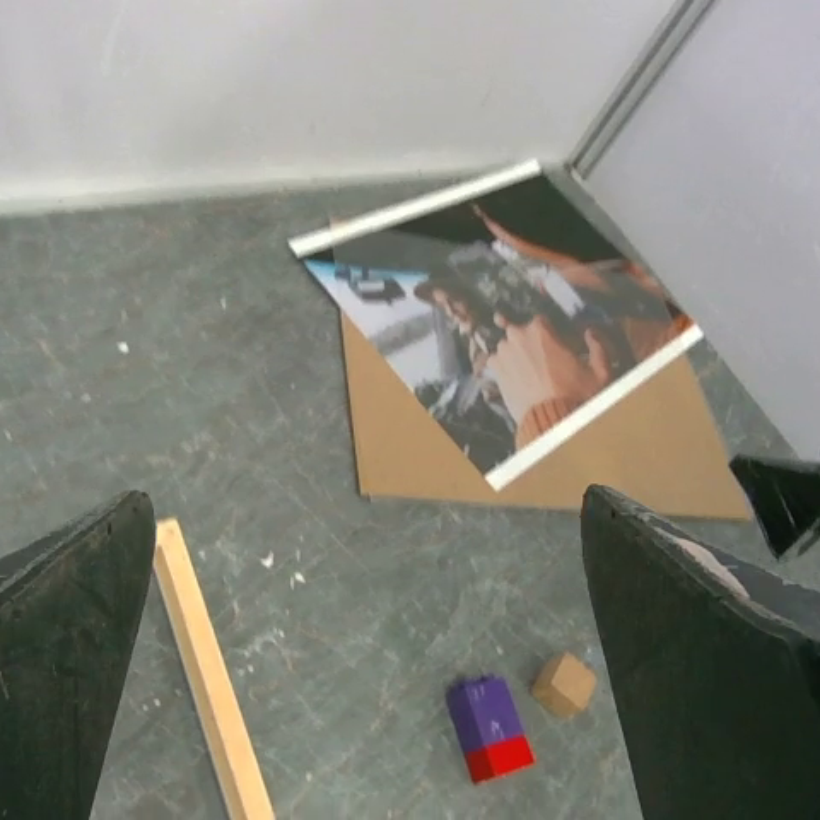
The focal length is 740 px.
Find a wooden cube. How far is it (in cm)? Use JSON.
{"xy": [566, 682], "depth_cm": 51.7}
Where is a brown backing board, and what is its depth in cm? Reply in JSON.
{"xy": [646, 451], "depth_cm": 71.4}
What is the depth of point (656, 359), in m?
0.796
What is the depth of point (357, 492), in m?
0.575
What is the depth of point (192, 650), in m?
0.452
